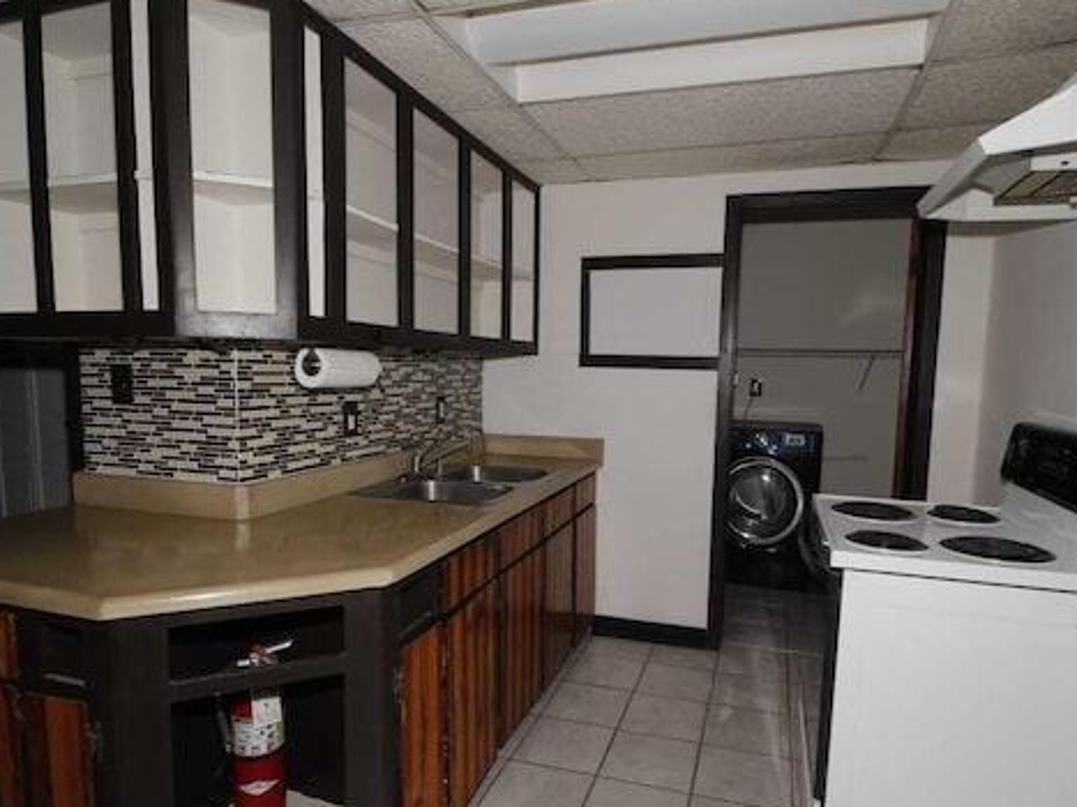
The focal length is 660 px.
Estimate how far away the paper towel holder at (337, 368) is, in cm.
194.2
